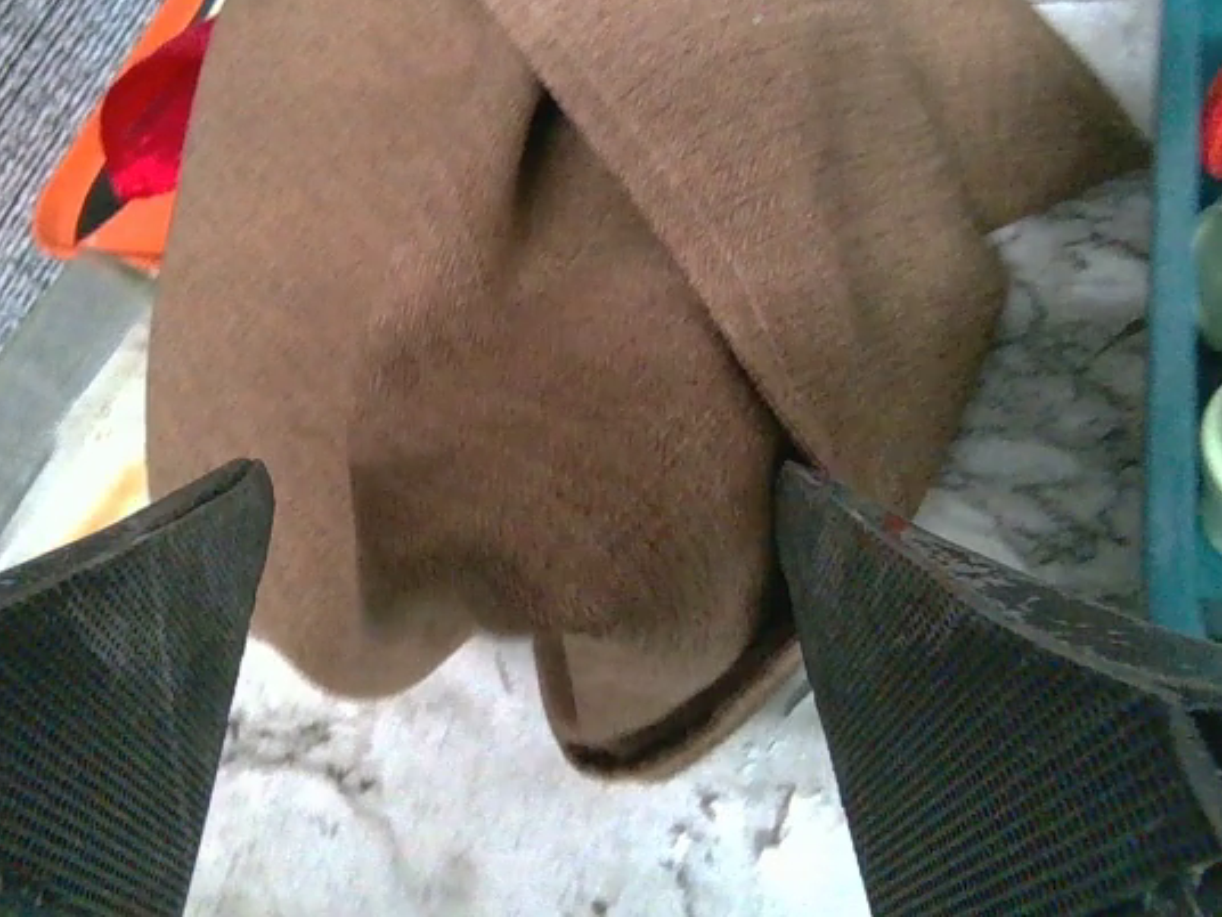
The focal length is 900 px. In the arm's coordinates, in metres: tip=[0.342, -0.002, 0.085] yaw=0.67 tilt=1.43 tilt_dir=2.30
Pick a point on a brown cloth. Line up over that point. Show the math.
Brown cloth: at (612, 140)
Spot straight below the gripper: (619, 601)
Gap right in the image ~ 0.029 m
Gap up in the image ~ 0.052 m
Image right, in the arm's axes = (cos(yaw), sin(yaw)) = (cos(0.67), sin(0.67)) = (0.784, 0.621)
Image up, in the arm's axes = (-sin(yaw), cos(yaw)) = (-0.621, 0.784)
Move = gap right * image right + gap up * image up = 0.029 * (0.784, 0.621) + 0.052 * (-0.621, 0.784) = (-0.010, 0.059) m
Goal = tip + move = (0.342, -0.002) + (-0.010, 0.059) = (0.332, 0.057) m
Length of the move = sqrt((-0.010)**2 + 0.059**2) = 0.060 m
Lined up already (within 0.02 m)? 0.060 >= 0.02, so no
